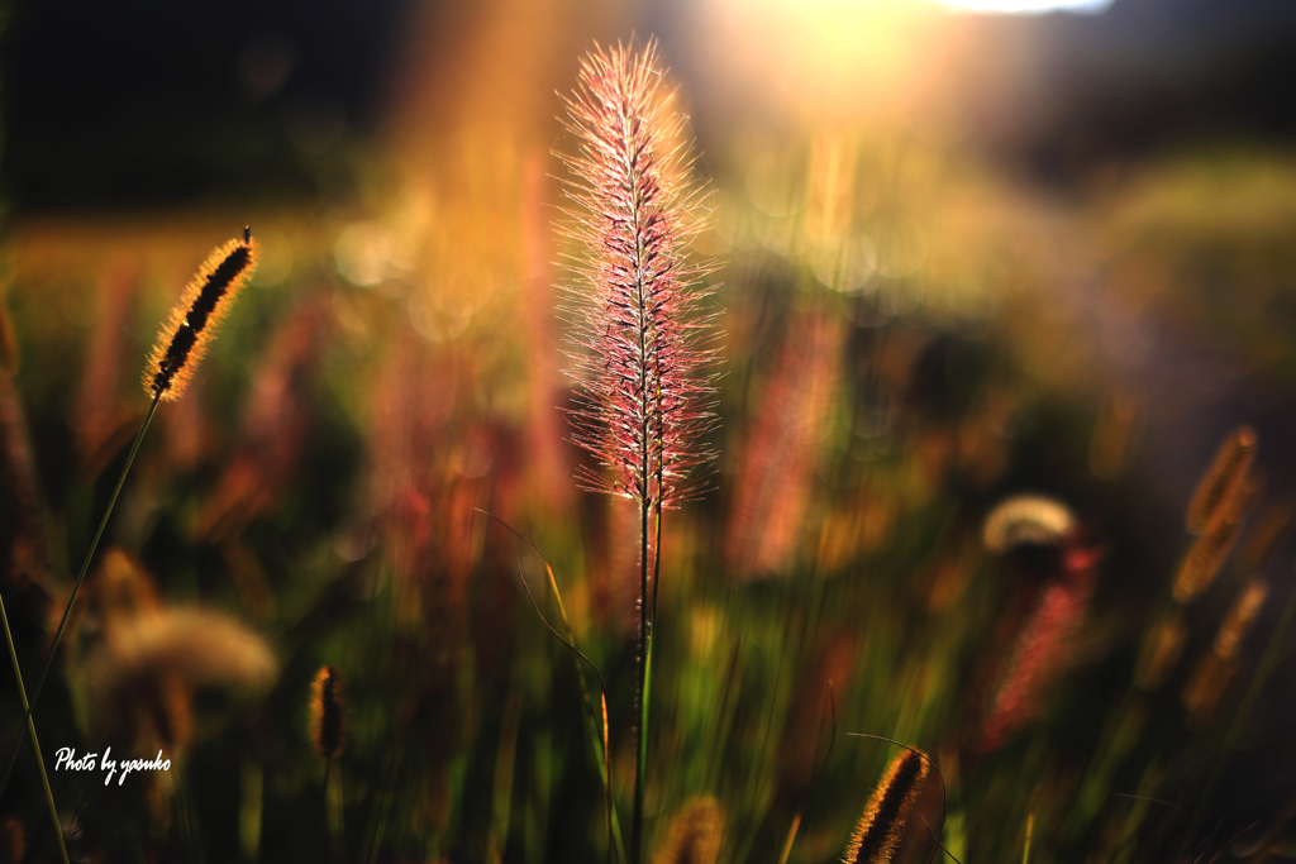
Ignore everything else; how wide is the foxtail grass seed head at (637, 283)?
about 0.041m
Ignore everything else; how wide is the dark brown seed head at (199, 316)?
about 0.013m
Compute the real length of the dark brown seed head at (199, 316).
about 0.057m
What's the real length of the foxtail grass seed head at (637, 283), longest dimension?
about 0.141m
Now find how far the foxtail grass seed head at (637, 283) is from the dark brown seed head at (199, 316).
about 0.131m
